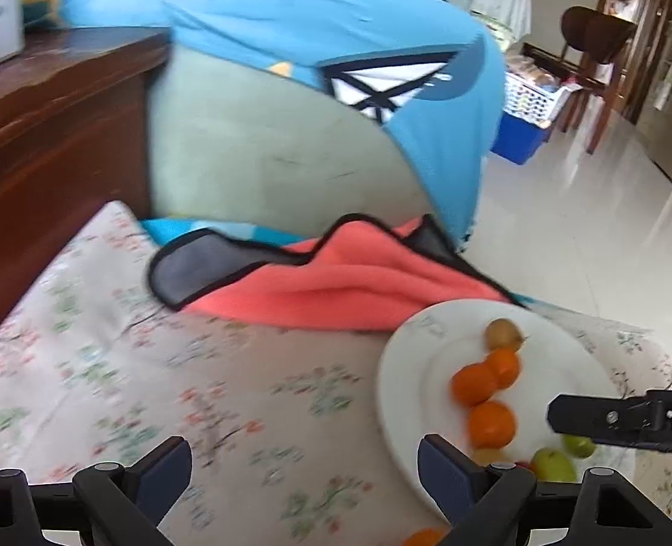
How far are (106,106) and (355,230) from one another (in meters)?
0.224

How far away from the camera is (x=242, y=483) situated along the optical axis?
22.3 cm

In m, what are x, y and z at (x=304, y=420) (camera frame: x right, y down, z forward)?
(-0.019, 0.090, 0.266)

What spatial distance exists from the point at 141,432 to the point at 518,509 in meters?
0.225

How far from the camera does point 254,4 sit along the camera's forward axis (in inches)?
12.65

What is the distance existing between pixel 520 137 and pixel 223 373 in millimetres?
1662

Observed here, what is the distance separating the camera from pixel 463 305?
0.349 meters

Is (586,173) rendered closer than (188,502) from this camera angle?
No

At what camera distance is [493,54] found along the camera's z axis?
12.70 inches

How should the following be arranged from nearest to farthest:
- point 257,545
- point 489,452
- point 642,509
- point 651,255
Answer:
1. point 642,509
2. point 257,545
3. point 489,452
4. point 651,255

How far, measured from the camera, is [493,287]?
1.191ft

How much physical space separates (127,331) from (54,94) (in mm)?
175

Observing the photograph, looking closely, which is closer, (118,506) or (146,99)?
(118,506)

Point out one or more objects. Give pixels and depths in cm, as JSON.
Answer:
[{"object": "tiled floor", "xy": [609, 231], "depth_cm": 142.6}, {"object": "plate", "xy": [409, 377], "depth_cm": 29.2}]

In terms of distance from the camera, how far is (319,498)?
8.85 inches

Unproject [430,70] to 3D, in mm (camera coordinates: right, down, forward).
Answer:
(75, -162, 328)

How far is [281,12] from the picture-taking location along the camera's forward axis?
0.322 m

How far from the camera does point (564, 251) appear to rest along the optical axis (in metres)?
1.208
